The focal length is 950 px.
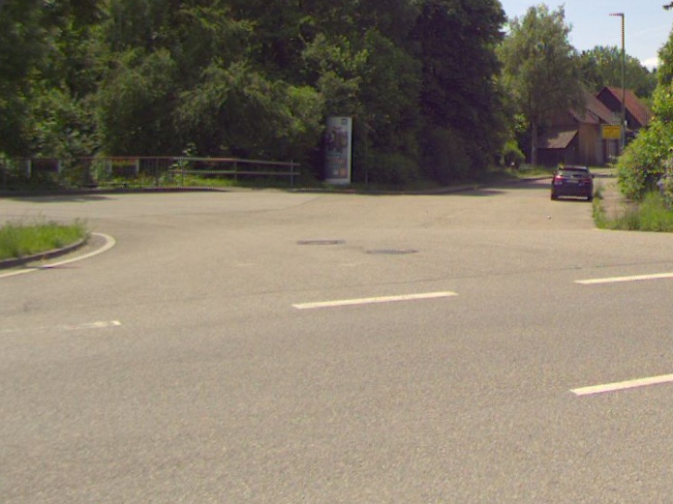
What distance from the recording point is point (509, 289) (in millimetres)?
8923

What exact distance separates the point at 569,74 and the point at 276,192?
160 ft

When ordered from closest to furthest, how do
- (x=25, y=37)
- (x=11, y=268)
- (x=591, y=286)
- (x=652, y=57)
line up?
(x=591, y=286), (x=11, y=268), (x=25, y=37), (x=652, y=57)

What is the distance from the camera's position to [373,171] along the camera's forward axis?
143 ft

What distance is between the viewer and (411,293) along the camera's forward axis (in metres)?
8.96

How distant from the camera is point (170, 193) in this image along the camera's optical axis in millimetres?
30277

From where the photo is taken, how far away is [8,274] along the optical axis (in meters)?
11.0

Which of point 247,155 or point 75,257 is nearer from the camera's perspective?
point 75,257

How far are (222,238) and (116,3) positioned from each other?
29.8m

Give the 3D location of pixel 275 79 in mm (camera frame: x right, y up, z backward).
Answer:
(-2397, 6685, -39479)

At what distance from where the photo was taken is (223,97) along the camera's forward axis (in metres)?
38.8

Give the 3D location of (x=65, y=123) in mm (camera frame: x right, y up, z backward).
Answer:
(-13693, 6572, -53118)

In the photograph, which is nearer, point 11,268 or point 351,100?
point 11,268

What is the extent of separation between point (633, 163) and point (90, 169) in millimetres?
21015

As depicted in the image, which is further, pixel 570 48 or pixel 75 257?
pixel 570 48

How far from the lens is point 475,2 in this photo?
2365 inches

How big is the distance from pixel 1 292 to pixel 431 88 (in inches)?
1923

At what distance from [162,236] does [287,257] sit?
4300 mm

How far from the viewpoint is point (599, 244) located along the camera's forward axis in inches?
504

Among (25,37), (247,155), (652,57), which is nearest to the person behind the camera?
(25,37)

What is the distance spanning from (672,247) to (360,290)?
4931mm

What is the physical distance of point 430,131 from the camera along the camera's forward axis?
51.2 metres

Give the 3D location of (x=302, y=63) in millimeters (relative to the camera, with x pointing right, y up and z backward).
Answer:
(-1463, 8086, -43231)
